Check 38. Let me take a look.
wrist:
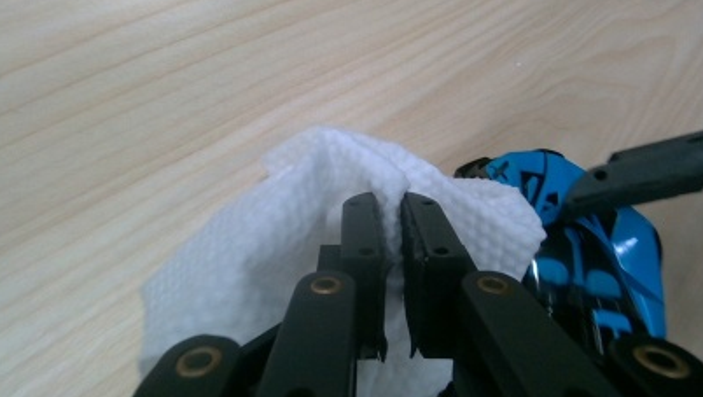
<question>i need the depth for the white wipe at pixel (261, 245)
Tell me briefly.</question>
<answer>Depth: 3.4 inches.</answer>
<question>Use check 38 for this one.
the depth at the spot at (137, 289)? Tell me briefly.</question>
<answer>4.2 inches or so.</answer>
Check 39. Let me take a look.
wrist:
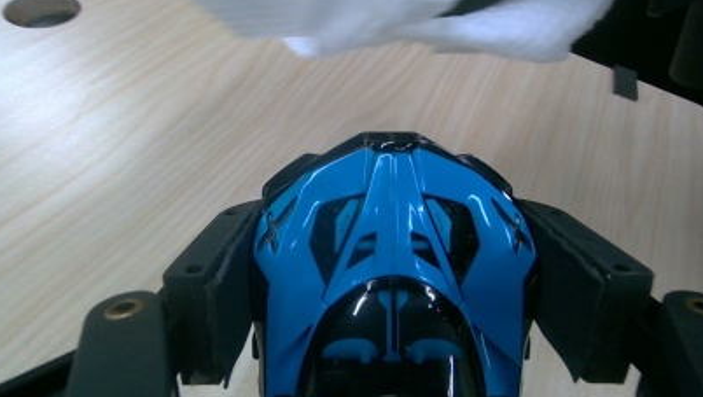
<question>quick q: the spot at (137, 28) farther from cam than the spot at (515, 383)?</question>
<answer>Yes.</answer>
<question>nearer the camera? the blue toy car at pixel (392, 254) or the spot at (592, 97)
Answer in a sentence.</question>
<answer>The blue toy car at pixel (392, 254) is closer.</answer>
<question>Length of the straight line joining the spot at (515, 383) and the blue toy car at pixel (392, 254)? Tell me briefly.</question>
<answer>Approximately 1.4 inches.</answer>
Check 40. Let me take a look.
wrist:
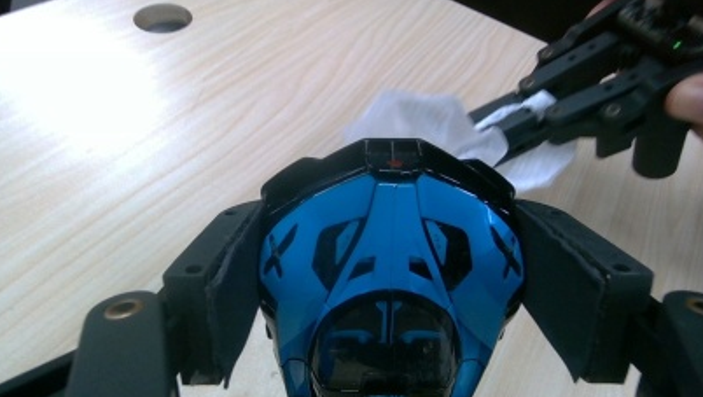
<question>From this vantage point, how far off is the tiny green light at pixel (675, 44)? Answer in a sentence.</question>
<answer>It's roughly 6.2 inches from the lens.</answer>
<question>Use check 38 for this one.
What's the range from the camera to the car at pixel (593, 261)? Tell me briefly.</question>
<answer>Approximately 4.7 inches.</answer>
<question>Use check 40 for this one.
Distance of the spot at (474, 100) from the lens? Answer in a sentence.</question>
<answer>I'd estimate 13.1 inches.</answer>
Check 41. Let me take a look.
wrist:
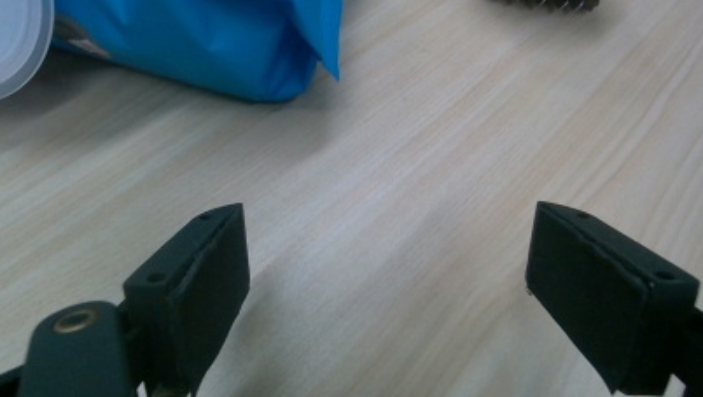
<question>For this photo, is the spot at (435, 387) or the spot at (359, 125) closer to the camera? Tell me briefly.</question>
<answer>Closer: the spot at (435, 387)</answer>
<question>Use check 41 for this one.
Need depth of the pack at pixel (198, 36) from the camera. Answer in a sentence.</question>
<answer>The camera is 4.5 inches from the pack at pixel (198, 36).</answer>
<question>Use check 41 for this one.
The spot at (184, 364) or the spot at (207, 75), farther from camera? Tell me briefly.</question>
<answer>the spot at (207, 75)</answer>
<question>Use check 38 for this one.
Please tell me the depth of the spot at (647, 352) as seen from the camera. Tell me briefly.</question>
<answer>2.0 inches, roughly.</answer>
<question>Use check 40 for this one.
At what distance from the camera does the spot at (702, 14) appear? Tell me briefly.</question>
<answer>Around 6.2 inches.</answer>
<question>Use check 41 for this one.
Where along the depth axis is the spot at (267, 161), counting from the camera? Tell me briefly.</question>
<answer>5.5 inches or so.</answer>
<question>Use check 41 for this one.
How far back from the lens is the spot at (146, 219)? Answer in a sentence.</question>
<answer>It's about 4.9 inches away.</answer>
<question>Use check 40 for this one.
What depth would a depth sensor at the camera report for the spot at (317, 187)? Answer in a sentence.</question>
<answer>That's 3.1 inches.</answer>
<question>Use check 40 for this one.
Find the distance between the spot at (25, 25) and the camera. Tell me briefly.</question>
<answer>12.3 inches from the camera.</answer>
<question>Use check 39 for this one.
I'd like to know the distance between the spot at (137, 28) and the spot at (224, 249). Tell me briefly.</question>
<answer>Best guess: 11.5 inches.</answer>
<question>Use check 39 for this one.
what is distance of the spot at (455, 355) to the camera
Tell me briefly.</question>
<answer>Looks like 2.8 inches.</answer>
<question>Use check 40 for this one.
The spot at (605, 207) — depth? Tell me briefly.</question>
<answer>11.0 inches, roughly.</answer>
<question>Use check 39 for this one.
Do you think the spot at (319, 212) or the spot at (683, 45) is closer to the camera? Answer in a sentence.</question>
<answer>I'd say the spot at (319, 212).</answer>
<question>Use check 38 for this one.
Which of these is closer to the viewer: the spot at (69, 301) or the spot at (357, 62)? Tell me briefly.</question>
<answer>Should be the spot at (69, 301).</answer>
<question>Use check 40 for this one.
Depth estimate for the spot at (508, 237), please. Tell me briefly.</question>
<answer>Approximately 3.1 inches.</answer>
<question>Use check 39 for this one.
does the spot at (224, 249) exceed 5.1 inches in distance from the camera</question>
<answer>No.</answer>
